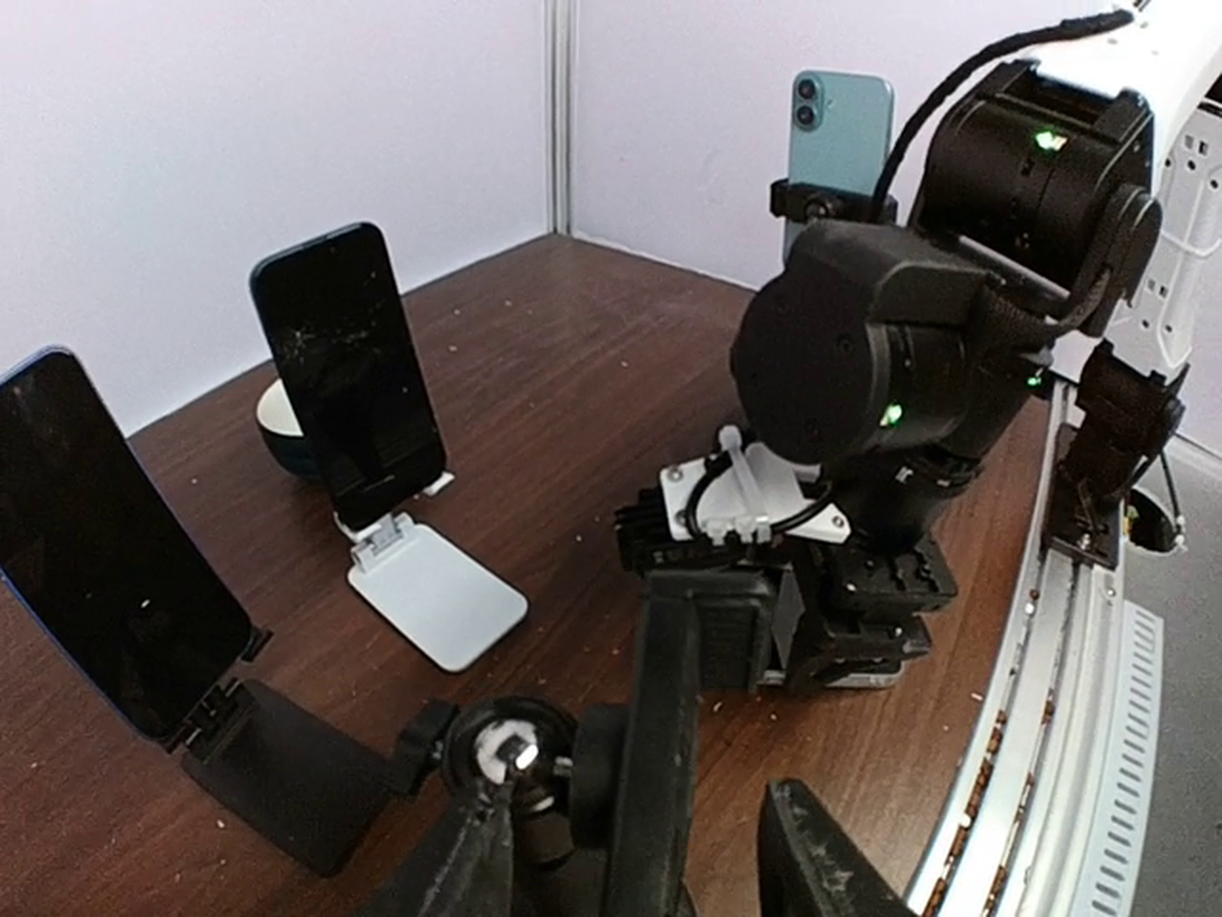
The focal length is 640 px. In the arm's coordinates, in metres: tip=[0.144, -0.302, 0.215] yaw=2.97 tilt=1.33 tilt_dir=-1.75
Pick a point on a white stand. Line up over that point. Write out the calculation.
White stand: at (417, 581)
Spot straight below the gripper: below the picture
Offset right in the picture ≈ -0.127 m
Offset up in the picture ≈ 0.218 m
Picture right, in the arm's axes = (cos(yaw), sin(yaw)) = (cos(2.97), sin(2.97)) = (-0.985, 0.171)
Picture up, in the arm's axes = (-sin(yaw), cos(yaw)) = (-0.171, -0.985)
Move = offset right * picture right + offset up * picture up = -0.127 * (-0.985, 0.171) + 0.218 * (-0.171, -0.985) = (0.088, -0.236) m
Target = tip + move = (0.144, -0.302) + (0.088, -0.236) = (0.232, -0.538) m
Distance to move = sqrt(0.088^2 + (-0.236)^2) = 0.252 m
Lined up to begin with (within 0.02 m)? 0.252 >= 0.02, so no
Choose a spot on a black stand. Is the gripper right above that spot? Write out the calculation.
Black stand: at (287, 772)
Spot straight below the gripper: below the picture
Offset right in the picture ≈ -0.171 m
Offset up in the picture ≈ 0.082 m
Picture right, in the arm's axes = (cos(yaw), sin(yaw)) = (cos(2.97), sin(2.97)) = (-0.985, 0.171)
Picture up, in the arm's axes = (-sin(yaw), cos(yaw)) = (-0.171, -0.985)
Move = offset right * picture right + offset up * picture up = -0.171 * (-0.985, 0.171) + 0.082 * (-0.171, -0.985) = (0.154, -0.110) m
Target = tip + move = (0.144, -0.302) + (0.154, -0.110) = (0.298, -0.412) m
Distance to move = sqrt(0.154^2 + (-0.110)^2) = 0.189 m
Lined up (within 0.02 m)? 0.189 >= 0.02, so no
